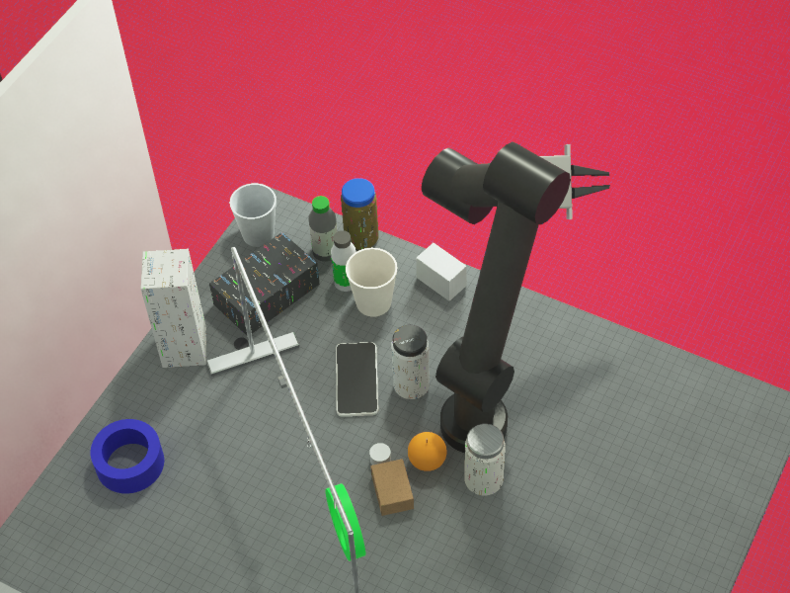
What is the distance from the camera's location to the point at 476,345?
227.1 cm

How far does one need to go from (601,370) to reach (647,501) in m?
0.26

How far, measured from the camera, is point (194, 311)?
2451 millimetres

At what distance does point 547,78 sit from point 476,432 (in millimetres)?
1828

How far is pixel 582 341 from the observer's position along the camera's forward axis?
2.57 metres

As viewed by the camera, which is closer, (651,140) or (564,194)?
(564,194)

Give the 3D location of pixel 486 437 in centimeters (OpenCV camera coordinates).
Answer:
(14.2, 21.9, 231.0)

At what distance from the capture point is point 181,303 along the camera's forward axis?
2.42 metres

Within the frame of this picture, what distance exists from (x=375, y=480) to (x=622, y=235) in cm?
143.8

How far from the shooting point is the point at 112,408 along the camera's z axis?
8.260 ft

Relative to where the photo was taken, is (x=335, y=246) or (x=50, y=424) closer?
(x=335, y=246)

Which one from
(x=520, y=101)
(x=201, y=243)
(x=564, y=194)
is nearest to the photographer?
(x=564, y=194)

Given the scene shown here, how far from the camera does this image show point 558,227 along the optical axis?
3.64 meters

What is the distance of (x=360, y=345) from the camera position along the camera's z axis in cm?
257.0

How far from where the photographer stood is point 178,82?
397.4cm

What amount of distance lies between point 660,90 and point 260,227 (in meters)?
1.61

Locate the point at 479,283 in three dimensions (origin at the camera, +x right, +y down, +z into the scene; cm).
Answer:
(12.6, -2.0, 222.0)
